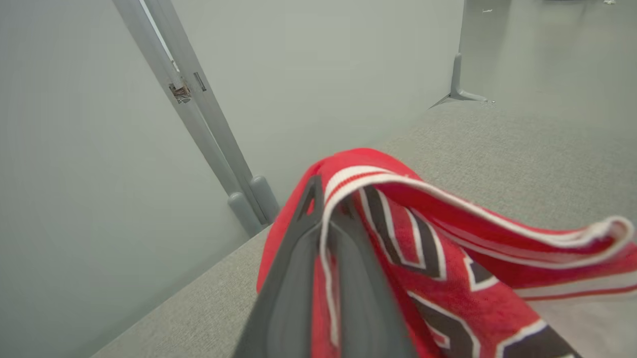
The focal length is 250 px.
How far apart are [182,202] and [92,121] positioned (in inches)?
8.36

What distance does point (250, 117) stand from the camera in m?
0.539

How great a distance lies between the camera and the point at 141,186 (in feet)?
1.478

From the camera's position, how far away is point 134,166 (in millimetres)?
431

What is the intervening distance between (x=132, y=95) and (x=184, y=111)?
83mm

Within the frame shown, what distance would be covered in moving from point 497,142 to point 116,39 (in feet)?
1.995

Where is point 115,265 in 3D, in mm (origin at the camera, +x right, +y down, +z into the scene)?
(-398, 170, 474)

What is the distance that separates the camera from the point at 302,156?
682 mm

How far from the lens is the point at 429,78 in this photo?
943 millimetres

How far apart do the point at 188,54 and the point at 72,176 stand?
274mm

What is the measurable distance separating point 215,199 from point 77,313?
0.337 metres

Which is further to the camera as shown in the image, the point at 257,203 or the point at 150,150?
the point at 257,203

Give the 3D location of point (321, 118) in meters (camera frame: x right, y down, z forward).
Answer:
(0.009, -0.167, 0.670)

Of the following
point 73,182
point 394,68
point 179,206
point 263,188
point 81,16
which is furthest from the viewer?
point 394,68

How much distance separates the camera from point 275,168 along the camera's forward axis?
2.101 feet

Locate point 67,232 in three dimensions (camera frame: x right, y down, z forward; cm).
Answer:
(-42.7, 9.2, 40.2)

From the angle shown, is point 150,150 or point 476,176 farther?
point 150,150

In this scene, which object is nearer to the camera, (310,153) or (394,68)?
(310,153)

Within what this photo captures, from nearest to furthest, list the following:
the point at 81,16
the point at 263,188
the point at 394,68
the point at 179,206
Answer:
the point at 81,16
the point at 179,206
the point at 263,188
the point at 394,68

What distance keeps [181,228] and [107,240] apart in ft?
0.422

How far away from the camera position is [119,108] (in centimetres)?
38.3

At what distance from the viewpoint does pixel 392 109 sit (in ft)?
2.838

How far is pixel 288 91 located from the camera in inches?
22.58
